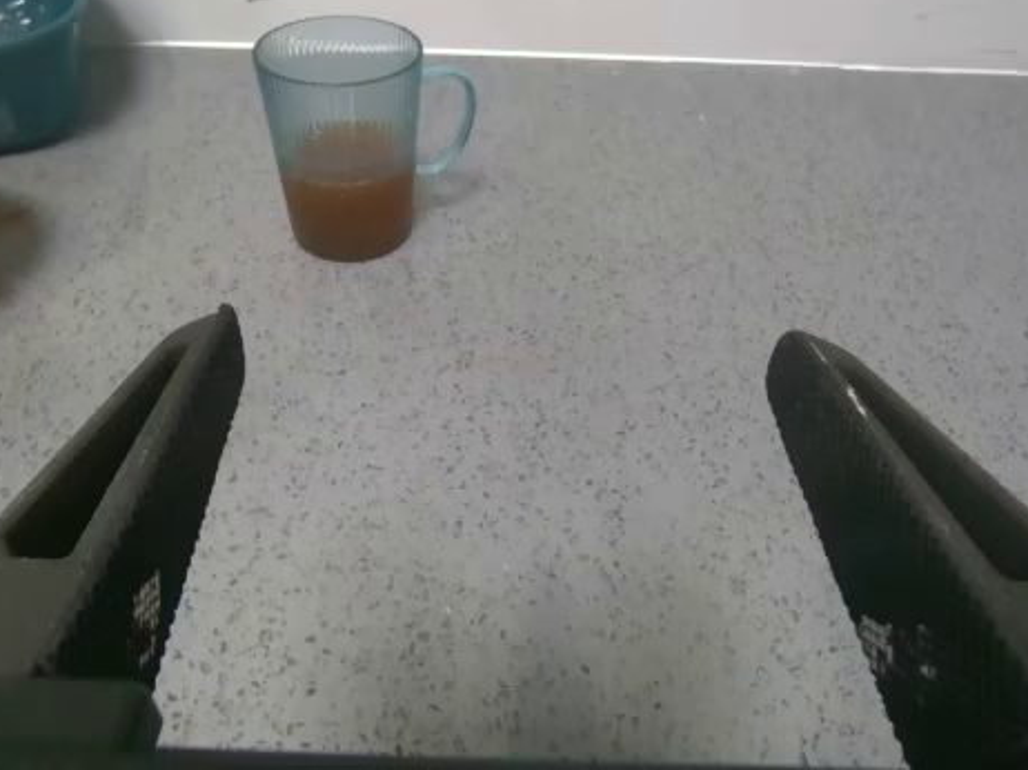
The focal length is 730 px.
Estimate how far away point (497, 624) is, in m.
0.269
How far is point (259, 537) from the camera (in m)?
0.292
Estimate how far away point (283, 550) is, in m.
0.288
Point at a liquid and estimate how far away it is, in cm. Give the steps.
Location: (350, 176)
Edges: (285, 191), (412, 191)
Span in the image = 412 - 285 = 127 px
True span ≈ 6.9 cm
Distance from the camera = focal length · true span / span in the image = 730 · 6.9 / 127 = 39.7 cm
